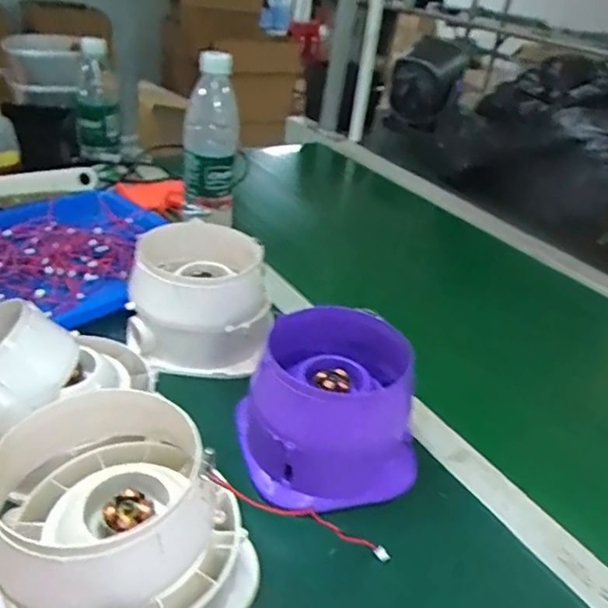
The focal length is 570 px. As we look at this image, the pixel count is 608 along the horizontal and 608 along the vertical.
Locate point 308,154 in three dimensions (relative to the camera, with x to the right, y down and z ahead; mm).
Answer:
(9, -331, 1262)

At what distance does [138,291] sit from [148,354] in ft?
0.202

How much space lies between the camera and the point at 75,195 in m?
0.765

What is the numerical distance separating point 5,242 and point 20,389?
32.8 centimetres

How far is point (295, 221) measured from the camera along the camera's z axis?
1.244 metres

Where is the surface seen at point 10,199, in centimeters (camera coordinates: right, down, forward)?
(-37.4, -13.3, 72.8)

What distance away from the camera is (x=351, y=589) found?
379mm

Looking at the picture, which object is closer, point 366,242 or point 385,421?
point 385,421

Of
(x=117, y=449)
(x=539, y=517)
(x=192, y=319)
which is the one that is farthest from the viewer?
(x=192, y=319)

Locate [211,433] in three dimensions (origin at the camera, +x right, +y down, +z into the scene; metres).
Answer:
(-0.089, 0.124, 0.548)

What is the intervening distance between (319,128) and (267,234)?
0.250m

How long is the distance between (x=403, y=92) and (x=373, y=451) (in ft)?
3.463

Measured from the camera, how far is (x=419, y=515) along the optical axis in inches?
16.85

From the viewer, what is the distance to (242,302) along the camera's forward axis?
20.65 inches

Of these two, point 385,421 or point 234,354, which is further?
point 234,354

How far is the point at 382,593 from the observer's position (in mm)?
377

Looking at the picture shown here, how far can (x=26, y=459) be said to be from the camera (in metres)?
0.350

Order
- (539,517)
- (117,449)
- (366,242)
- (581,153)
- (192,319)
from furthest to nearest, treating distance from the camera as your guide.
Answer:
(366,242) > (581,153) > (192,319) > (539,517) > (117,449)

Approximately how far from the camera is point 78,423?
37.0cm

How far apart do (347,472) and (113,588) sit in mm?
187

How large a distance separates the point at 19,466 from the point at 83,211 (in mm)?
484

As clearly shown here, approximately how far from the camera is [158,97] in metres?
1.216

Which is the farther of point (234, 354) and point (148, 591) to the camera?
point (234, 354)
